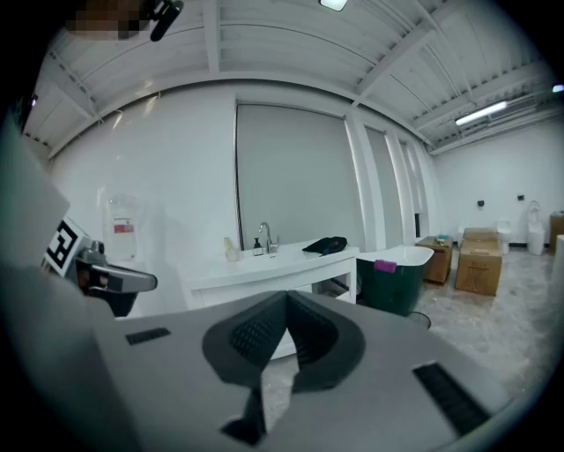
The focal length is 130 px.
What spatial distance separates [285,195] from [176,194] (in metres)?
1.023

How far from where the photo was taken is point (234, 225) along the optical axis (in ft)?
3.495

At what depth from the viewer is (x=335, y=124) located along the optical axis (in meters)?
1.636

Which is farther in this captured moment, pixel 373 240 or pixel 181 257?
pixel 373 240

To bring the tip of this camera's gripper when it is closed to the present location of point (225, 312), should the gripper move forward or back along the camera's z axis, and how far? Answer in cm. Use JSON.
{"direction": "back", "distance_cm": 4.6}

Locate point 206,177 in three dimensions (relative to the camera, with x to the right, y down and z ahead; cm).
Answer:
(-67.1, -40.2, 101.2)

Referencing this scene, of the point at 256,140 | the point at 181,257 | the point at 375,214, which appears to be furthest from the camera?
the point at 375,214

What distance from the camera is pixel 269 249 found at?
1.072 meters

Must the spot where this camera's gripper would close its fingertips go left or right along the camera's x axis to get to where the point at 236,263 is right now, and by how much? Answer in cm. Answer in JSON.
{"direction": "left", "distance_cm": 35.5}

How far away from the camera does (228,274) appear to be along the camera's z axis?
0.589 meters

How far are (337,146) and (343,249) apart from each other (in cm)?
148.7

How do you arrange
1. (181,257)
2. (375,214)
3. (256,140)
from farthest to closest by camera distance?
(375,214) > (256,140) > (181,257)

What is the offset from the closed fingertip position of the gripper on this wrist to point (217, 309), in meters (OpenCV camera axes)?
(-0.031, -0.005, -0.044)

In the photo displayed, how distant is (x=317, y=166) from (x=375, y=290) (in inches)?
55.58

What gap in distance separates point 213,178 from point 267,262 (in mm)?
835

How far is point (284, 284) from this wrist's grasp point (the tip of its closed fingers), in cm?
62.9

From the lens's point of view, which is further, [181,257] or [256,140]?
[256,140]

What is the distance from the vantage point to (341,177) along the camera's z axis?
62.83 inches

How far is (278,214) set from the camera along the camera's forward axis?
132.4 centimetres

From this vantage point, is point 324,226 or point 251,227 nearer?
point 251,227

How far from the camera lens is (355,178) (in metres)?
1.676

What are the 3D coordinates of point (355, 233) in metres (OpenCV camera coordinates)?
(0.929, 0.115, 1.626)

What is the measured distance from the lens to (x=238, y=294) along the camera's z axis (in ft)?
1.983

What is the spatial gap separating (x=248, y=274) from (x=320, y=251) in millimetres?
550

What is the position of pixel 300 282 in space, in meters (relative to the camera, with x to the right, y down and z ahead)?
(0.089, 0.323, 0.701)

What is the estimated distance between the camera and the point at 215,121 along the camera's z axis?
1.039 meters

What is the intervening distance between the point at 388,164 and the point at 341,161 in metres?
1.137
